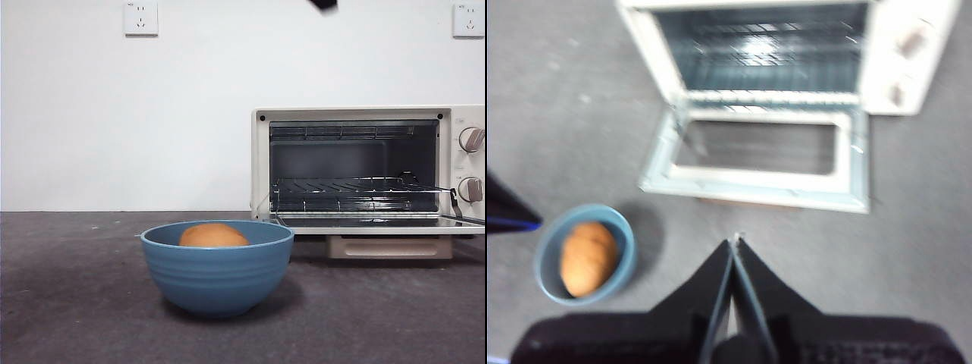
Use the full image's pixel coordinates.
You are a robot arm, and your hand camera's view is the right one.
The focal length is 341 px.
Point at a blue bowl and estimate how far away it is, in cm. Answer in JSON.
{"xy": [624, 254], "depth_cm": 44.9}
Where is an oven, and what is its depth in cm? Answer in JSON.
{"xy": [911, 45], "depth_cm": 36.6}
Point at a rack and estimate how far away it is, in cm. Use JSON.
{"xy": [767, 64], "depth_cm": 49.0}
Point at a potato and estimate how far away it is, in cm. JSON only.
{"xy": [588, 258], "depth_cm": 40.3}
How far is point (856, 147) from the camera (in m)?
0.453
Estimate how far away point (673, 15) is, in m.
0.432
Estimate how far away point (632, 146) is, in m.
0.554
